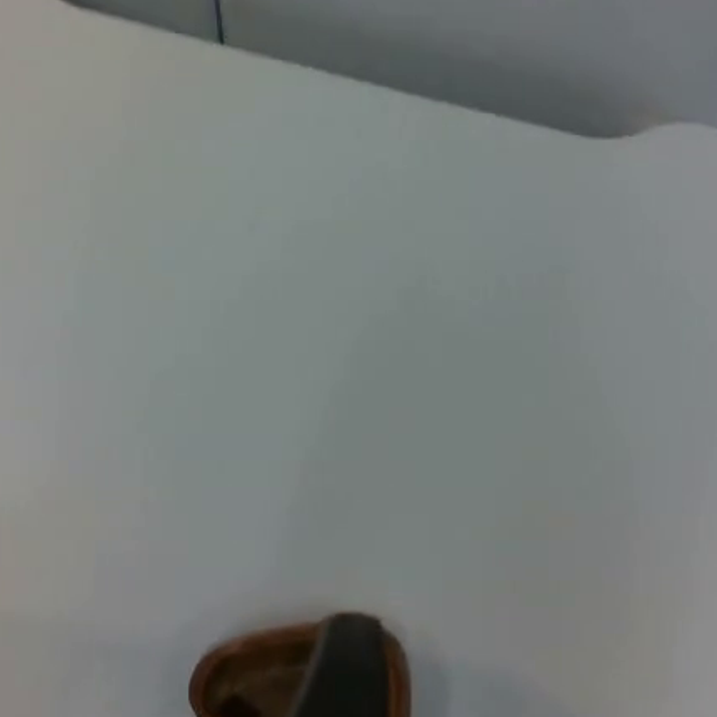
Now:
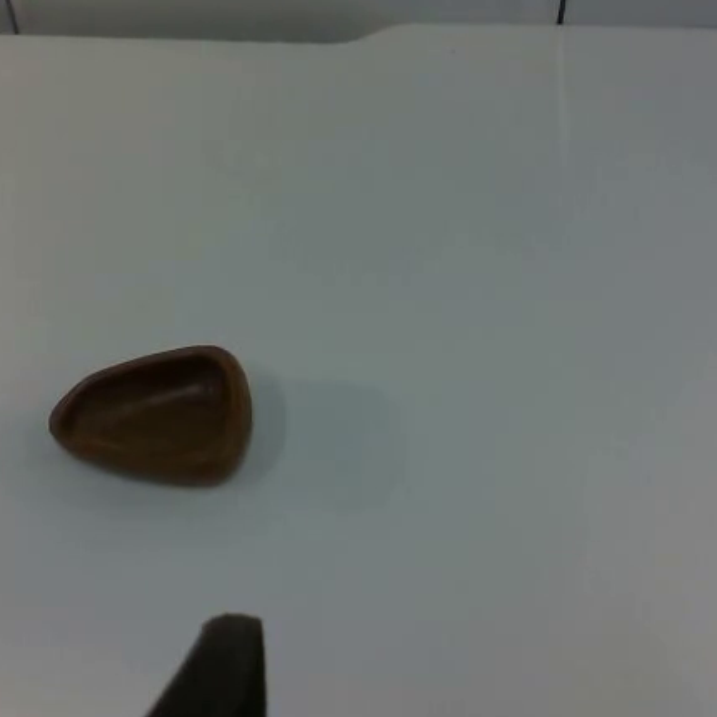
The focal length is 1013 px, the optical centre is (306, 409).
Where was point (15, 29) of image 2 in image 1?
[219, 33]
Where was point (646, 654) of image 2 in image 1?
out of view
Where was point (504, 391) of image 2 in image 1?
out of view
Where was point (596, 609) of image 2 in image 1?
out of view
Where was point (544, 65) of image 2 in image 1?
out of view
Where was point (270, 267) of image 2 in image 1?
[460, 488]
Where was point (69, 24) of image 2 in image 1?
[282, 36]
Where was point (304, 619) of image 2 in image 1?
out of view
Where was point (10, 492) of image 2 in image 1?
out of view
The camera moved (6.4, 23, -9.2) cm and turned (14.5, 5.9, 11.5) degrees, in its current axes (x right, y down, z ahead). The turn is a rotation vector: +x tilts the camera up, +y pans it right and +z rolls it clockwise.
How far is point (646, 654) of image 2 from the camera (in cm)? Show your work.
Same point in image 1: out of view, so can't triangulate
Estimated depth: about 41.3 cm
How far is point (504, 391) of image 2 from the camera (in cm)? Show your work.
Same point in image 1: out of view, so can't triangulate
Estimated depth: about 50.5 cm
